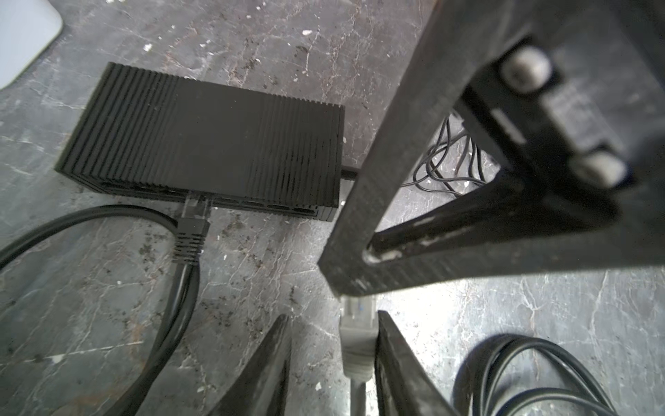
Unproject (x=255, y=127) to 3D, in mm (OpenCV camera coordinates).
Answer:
(-45, -38, 137)

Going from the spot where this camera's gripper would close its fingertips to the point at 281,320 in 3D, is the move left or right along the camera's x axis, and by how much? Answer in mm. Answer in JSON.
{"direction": "left", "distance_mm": 19}

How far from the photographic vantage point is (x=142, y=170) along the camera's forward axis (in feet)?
0.392

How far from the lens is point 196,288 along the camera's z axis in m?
0.121

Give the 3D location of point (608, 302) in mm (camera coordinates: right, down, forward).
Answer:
(198, 71, 167)

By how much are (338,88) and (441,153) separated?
96 mm

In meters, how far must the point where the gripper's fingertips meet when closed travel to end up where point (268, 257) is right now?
0.061

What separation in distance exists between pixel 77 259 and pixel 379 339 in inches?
6.31

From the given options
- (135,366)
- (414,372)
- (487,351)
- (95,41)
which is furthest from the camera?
(95,41)

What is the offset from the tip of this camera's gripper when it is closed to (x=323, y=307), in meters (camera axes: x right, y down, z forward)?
(-0.004, 0.009, 0.042)

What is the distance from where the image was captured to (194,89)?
5.49 inches

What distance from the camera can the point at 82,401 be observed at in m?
0.108

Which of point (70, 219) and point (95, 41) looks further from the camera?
point (95, 41)

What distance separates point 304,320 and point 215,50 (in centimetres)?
19.5

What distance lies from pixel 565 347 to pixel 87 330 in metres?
0.277

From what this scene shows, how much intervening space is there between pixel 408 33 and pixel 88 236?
28.5 centimetres

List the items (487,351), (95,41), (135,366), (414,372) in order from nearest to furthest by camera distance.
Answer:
(414,372)
(135,366)
(487,351)
(95,41)

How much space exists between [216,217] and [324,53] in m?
0.152

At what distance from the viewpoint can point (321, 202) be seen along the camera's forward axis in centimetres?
12.8

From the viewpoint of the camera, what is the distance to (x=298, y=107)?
146 mm

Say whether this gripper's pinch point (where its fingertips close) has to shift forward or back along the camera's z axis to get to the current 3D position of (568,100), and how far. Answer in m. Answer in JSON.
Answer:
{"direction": "back", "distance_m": 0.050}

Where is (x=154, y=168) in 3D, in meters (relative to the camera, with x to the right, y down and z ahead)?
(-0.092, -0.014, 0.121)

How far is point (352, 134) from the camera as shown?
17.8 centimetres

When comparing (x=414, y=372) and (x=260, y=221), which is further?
(x=260, y=221)

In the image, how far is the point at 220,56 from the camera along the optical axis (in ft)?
0.594

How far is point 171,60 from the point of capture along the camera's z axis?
173 mm

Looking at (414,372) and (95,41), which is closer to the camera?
(414,372)
